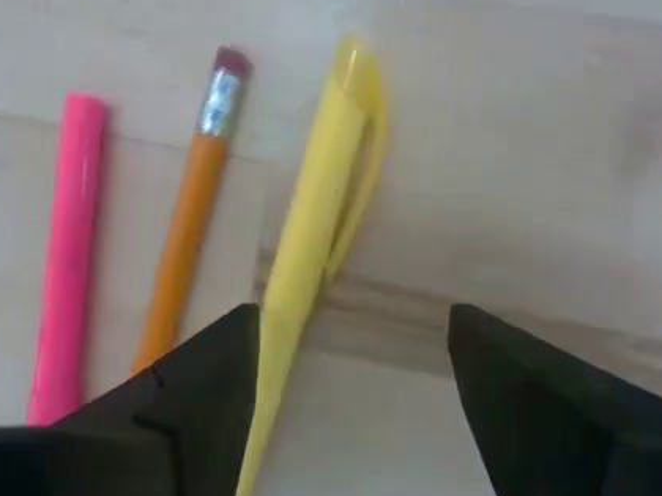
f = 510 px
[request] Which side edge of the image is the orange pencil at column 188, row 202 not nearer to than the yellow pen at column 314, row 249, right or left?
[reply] right
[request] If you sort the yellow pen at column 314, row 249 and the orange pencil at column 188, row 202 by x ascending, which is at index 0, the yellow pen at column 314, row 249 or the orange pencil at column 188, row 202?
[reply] the orange pencil
